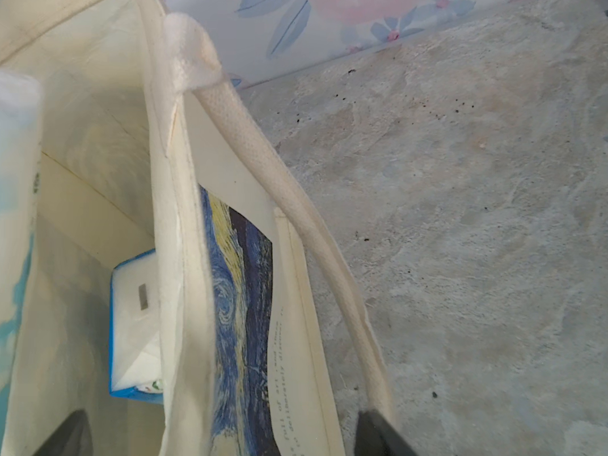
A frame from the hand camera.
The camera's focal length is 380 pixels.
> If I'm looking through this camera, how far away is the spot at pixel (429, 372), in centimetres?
32.9cm
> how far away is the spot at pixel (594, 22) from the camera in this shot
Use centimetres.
42.8cm
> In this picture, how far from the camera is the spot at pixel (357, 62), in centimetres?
48.4cm
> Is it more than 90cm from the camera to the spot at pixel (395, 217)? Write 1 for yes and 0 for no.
0
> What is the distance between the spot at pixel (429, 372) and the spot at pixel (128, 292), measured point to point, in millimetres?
243mm
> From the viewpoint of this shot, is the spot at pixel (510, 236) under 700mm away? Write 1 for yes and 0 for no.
1
